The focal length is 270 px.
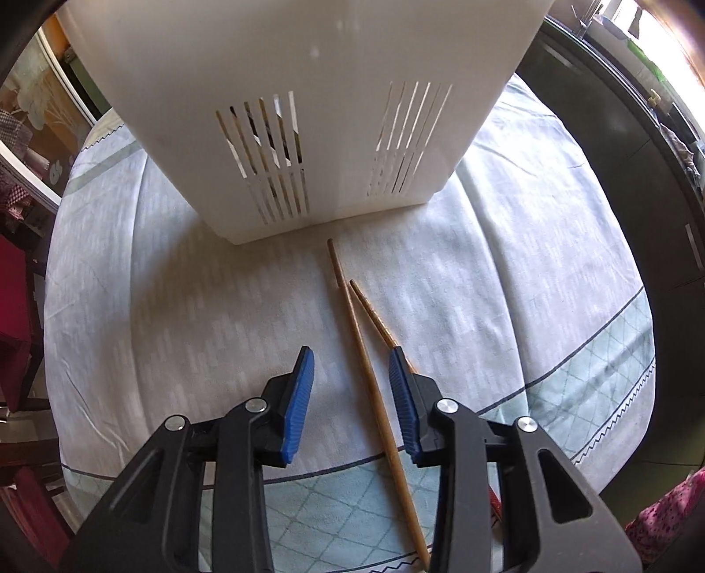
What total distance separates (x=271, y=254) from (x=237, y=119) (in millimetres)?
89

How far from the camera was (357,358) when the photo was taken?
0.451 feet

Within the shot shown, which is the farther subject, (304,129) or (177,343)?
(177,343)

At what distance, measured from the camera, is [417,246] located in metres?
0.154

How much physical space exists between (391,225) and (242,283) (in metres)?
0.092

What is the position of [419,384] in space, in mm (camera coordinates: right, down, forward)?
(24, 33, 87)

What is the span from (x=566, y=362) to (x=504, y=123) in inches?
8.65

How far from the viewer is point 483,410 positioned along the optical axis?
0.434ft

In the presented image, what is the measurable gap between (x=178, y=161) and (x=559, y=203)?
0.866 feet

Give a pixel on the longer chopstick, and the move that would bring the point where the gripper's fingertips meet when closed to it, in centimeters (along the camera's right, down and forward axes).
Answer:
[352,318], offset (0.2, -2.0, 0.8)

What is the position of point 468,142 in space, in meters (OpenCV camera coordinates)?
(0.054, -0.067, 0.103)

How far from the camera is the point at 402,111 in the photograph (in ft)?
0.257

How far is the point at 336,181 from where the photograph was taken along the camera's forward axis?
4.47 inches

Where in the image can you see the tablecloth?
(484, 273)

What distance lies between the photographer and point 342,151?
94mm

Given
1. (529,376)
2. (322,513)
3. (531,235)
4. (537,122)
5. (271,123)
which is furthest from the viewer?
(537,122)

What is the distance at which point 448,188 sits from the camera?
6.58 inches

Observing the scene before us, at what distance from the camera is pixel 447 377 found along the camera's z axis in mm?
136

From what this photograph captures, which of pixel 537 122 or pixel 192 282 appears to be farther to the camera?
pixel 537 122
